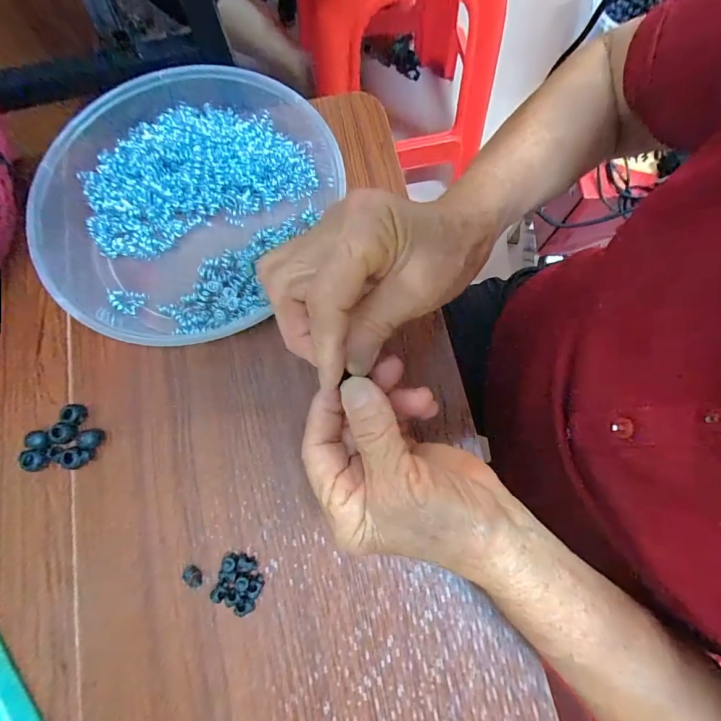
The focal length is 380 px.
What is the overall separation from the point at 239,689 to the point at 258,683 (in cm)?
1.3

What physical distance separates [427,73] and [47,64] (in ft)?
3.020

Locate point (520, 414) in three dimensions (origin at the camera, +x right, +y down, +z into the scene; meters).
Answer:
(0.137, 0.046, 0.325)

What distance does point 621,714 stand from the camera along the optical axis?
0.615ft

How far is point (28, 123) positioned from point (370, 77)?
0.880m

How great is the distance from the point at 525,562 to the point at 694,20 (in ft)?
0.943

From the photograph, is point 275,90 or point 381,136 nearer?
point 275,90

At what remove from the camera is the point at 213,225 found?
313 millimetres

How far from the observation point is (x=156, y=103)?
0.319m

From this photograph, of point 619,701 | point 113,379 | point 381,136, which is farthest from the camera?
point 381,136

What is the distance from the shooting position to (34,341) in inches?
12.25

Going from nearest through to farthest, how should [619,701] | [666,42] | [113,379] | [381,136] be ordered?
[619,701]
[666,42]
[113,379]
[381,136]

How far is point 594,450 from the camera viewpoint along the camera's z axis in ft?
0.789

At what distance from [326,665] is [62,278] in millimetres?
324

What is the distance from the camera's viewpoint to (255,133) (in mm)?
317

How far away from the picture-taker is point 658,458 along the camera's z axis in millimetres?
203

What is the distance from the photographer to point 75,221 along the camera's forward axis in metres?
0.318

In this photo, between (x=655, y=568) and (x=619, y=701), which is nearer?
(x=619, y=701)

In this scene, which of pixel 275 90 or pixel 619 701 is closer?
pixel 619 701

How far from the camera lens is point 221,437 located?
0.925 feet

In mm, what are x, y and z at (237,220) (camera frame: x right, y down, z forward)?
(-100, -115, 311)

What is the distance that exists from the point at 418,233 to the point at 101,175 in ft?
0.961

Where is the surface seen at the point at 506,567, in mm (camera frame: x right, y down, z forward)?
(66, 93, 171)
